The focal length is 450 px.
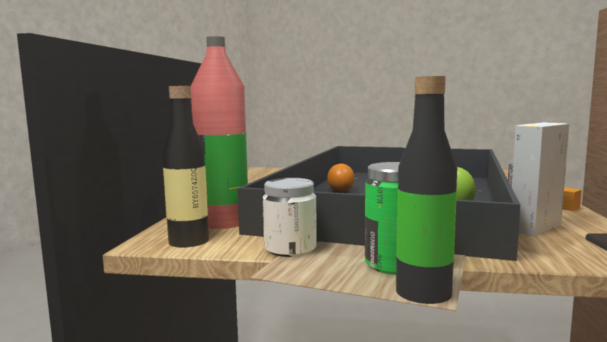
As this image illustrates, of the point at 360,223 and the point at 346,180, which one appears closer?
the point at 360,223

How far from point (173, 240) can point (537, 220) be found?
21.39 inches

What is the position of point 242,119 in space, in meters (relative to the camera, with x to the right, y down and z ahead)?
(-0.100, -0.086, 0.749)

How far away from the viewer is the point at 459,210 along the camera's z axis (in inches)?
23.58

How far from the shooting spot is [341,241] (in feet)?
2.170

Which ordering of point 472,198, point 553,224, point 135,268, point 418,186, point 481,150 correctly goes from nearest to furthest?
point 418,186 < point 135,268 < point 553,224 < point 472,198 < point 481,150

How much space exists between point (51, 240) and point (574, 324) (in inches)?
53.96

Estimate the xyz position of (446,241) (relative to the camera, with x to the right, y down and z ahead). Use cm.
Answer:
(14.6, 7.2, 46.1)

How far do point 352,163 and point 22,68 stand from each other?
32.80 inches

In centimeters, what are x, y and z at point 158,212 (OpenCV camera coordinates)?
(-30.2, 8.7, 94.0)

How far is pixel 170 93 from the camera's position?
642 millimetres

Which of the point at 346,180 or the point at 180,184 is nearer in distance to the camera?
the point at 180,184

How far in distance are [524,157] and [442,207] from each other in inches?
12.02

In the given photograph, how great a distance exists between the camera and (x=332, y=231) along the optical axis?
66.3cm

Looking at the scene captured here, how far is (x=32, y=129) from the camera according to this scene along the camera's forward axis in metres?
0.610

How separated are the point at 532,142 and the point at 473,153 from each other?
0.480 m

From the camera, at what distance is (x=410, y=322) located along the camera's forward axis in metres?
1.922

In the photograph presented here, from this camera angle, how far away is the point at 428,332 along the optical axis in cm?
183.8

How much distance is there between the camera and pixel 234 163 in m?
0.740

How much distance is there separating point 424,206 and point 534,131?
0.319m

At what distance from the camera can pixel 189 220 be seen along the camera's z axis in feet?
2.144

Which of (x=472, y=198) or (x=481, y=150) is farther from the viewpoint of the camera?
(x=481, y=150)

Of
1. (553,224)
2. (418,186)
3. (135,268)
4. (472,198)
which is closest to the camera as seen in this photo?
(418,186)
